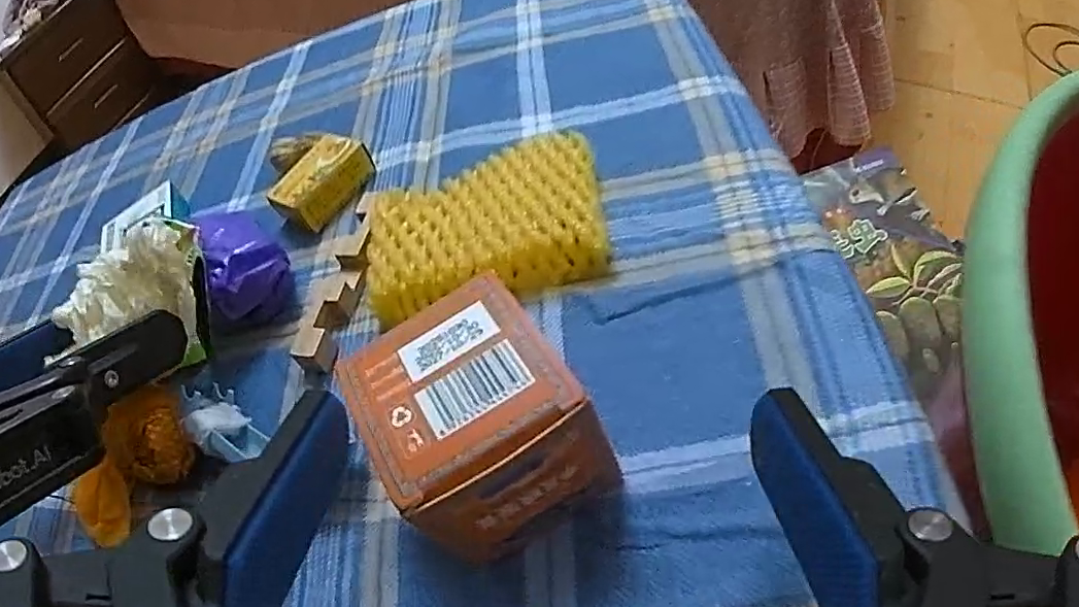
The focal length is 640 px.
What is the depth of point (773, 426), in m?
0.11
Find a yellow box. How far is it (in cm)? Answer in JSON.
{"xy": [335, 168], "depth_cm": 25.1}
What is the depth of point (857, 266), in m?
0.42
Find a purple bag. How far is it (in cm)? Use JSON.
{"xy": [248, 270], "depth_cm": 21.2}
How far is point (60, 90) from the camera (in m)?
1.41
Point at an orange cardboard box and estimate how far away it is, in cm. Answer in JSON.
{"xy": [483, 438], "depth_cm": 11.6}
